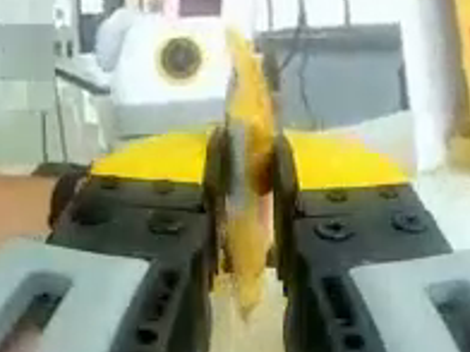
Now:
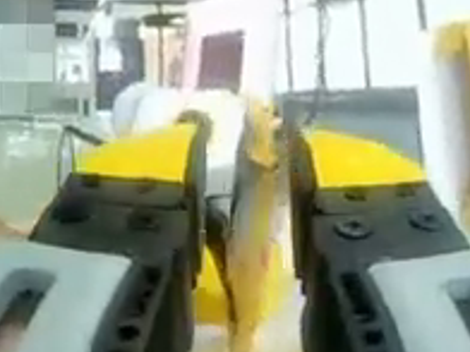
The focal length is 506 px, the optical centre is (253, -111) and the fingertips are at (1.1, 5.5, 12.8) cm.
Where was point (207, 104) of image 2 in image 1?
[190, 29]
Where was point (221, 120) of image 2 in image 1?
[201, 50]
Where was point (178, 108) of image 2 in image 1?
[163, 37]
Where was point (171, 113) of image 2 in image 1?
[157, 44]
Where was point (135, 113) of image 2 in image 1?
[120, 47]
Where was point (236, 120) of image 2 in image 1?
[221, 51]
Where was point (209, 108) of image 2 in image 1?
[193, 34]
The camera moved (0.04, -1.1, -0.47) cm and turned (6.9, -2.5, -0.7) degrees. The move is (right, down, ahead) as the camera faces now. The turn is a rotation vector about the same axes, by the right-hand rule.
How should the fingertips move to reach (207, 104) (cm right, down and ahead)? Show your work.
Same point in image 1: (190, 29)
Lens distortion: too large to triangulate
Depth ≈ 26.8 cm
Right of the camera ≈ -2.6 cm
Down from the camera ≈ 12.2 cm
From the fingertips = (right, down, depth) - fingertips = (-2.6, 12.2, 26.8) - (1.1, 5.5, 12.8) = (-3.7, 6.7, 14.0) cm
Between the fingers? no
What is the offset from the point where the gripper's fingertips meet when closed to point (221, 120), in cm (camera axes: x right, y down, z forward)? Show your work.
Same point in image 1: (201, 50)
Lens distortion: too large to triangulate
Depth ≈ 26.1 cm
Right of the camera ≈ -1.8 cm
Down from the camera ≈ 12.9 cm
From the fingertips = (right, down, depth) - fingertips = (-1.8, 12.9, 26.1) - (1.1, 5.5, 12.8) = (-2.9, 7.4, 13.3) cm
Between the fingers? no
